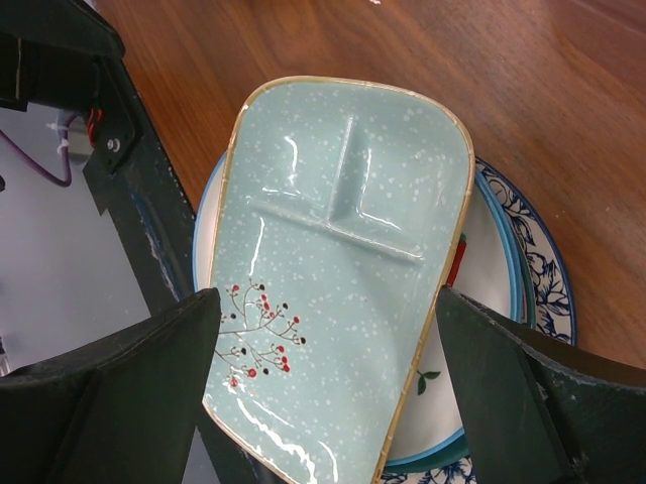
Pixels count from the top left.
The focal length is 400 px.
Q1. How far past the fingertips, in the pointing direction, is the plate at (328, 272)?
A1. 46 millimeters or so.

